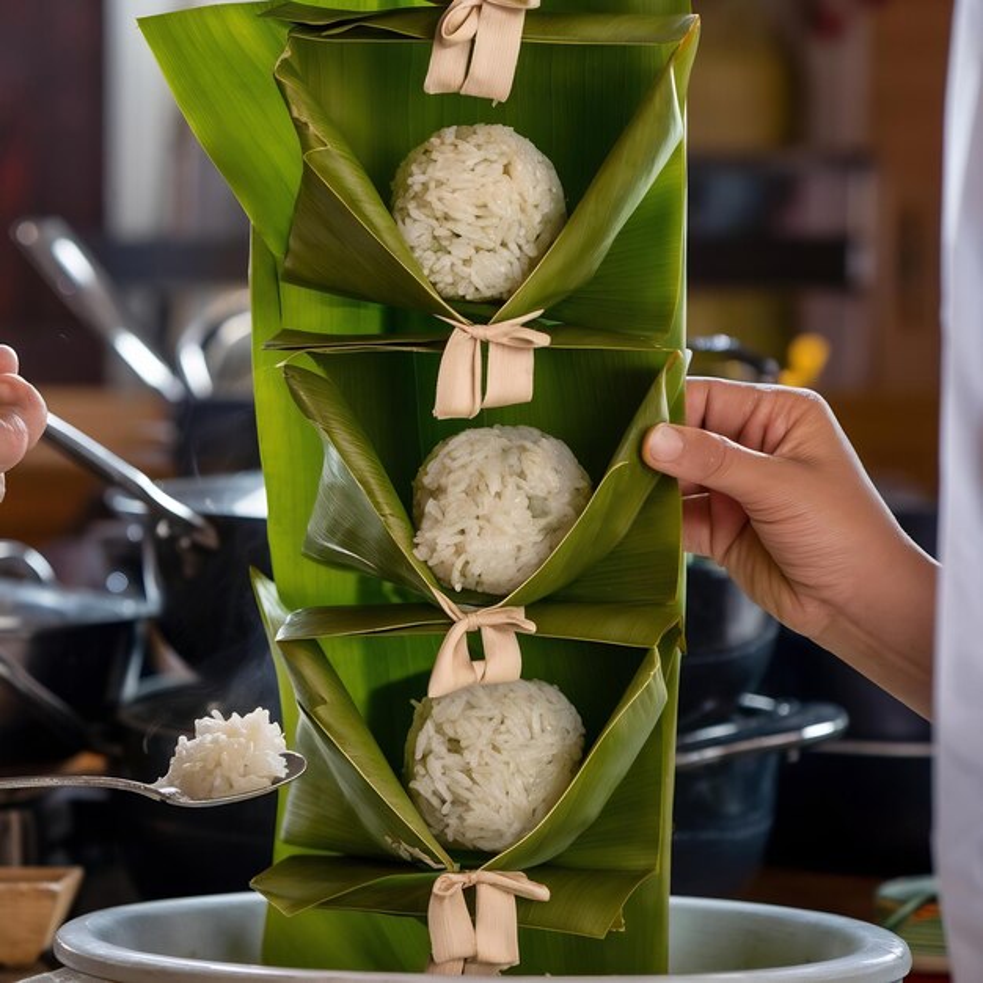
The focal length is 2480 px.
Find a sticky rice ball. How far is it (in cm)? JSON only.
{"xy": [495, 506], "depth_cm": 108.9}
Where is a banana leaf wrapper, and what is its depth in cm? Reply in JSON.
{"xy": [385, 820], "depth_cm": 110.7}
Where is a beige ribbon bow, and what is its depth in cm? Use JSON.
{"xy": [487, 925], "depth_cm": 109.4}
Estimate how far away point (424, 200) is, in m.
1.094
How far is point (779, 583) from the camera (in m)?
1.277
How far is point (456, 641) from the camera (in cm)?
108.8
